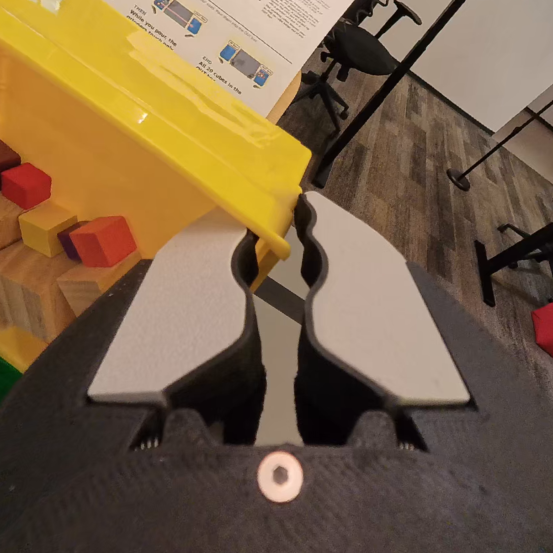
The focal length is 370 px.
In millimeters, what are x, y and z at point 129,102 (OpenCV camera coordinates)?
(-43, -51, 101)

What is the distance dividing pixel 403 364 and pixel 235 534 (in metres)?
0.039

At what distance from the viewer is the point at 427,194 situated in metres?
2.644

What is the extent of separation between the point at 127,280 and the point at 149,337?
0.019 meters

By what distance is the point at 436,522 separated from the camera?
0.050 meters

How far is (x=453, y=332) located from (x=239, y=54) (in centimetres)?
40.2

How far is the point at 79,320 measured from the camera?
7.8 centimetres

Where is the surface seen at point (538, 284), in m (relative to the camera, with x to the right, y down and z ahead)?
(1.948, 0.031, 2.760)

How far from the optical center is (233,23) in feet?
1.213

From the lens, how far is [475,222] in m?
2.796

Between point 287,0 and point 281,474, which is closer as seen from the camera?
point 281,474

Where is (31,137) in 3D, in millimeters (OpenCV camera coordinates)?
(-145, -83, 208)

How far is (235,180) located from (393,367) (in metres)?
0.068

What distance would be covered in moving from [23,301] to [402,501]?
0.251 metres

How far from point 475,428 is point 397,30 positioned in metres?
4.640

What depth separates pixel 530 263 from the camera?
290.7 centimetres

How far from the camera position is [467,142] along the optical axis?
12.251 ft

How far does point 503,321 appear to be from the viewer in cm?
226.2

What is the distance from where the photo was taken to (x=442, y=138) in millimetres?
3418
